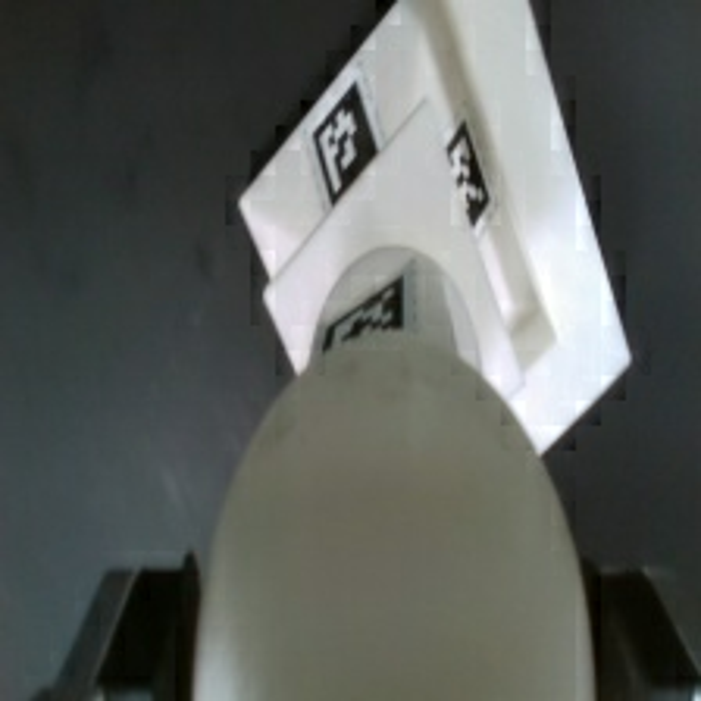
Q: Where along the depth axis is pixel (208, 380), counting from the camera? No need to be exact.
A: Roughly 22 cm from the viewpoint.
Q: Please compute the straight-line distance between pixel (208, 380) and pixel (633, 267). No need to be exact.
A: Looks like 18 cm.
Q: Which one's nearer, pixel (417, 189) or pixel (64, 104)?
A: That's pixel (417, 189).
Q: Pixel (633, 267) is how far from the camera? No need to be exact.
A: It's about 20 cm away.
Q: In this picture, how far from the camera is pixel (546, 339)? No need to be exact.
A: The camera is 18 cm from pixel (546, 339).
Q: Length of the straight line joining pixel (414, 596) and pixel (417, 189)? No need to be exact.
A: About 8 cm, straight-line.
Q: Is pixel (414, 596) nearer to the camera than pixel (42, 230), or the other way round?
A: Pixel (414, 596) sits closer.
